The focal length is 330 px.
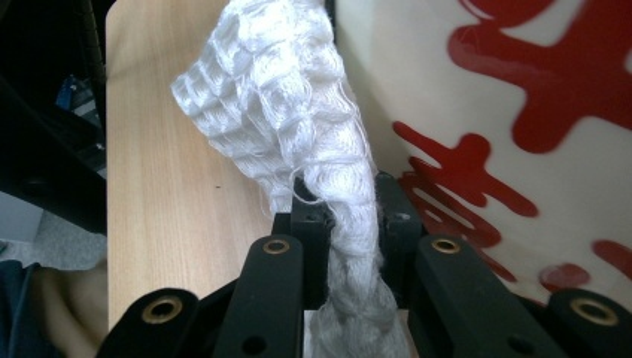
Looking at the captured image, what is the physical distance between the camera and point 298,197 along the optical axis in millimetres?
85

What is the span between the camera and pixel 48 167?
260 millimetres

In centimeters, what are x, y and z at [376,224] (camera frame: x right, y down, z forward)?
(1.5, 1.1, 8.1)

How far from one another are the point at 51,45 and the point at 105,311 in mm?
1241

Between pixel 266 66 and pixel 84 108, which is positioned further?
pixel 84 108

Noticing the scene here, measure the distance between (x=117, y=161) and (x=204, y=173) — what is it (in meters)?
0.073

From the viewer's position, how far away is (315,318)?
0.084 m

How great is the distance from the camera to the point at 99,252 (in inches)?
39.65

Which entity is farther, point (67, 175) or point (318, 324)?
point (67, 175)

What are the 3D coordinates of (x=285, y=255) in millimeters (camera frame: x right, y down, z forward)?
(-6, 16, 68)

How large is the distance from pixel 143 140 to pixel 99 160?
111.0cm

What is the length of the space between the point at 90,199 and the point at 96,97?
0.102 m

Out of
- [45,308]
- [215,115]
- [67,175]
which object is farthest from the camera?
[67,175]

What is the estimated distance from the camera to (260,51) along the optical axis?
84 mm

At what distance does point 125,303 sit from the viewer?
172 mm

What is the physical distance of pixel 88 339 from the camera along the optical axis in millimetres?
184

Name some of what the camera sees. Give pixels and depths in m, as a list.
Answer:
- bunched white waffle-weave cloth (298, 112): 0.081 m

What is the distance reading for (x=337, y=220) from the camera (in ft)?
0.267
